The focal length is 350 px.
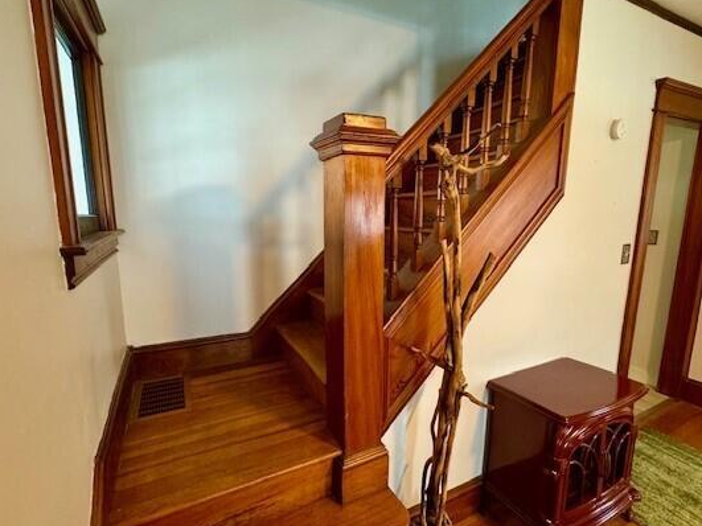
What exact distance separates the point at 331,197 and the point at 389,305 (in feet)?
1.53

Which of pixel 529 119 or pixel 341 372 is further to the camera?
pixel 529 119

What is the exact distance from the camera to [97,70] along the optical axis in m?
1.50

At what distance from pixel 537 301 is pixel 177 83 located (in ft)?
6.76

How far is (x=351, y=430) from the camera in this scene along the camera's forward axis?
1.25 meters

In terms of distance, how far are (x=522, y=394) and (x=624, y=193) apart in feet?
4.10

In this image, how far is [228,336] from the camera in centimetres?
199

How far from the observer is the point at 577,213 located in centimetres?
180

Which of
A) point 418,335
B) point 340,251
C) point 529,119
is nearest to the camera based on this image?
point 340,251

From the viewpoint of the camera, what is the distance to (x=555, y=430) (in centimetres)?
141

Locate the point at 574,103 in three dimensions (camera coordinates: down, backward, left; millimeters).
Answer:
(-726, -1677, -1012)

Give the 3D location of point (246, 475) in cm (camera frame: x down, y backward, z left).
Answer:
(71, -116, 35)

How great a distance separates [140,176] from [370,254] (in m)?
1.29

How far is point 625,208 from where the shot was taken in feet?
6.54

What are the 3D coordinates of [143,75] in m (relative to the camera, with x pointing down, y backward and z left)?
(-0.90, -1.65, 1.01)

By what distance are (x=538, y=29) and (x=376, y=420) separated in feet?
5.88

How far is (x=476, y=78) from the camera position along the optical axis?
140 centimetres

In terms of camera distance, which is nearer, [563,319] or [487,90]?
[487,90]

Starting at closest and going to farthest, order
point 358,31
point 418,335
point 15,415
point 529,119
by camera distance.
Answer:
point 15,415
point 418,335
point 529,119
point 358,31

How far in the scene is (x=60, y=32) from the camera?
48.0 inches

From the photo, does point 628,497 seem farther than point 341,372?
Yes

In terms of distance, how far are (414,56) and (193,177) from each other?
1.66 metres

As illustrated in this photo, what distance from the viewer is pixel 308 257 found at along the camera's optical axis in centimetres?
217
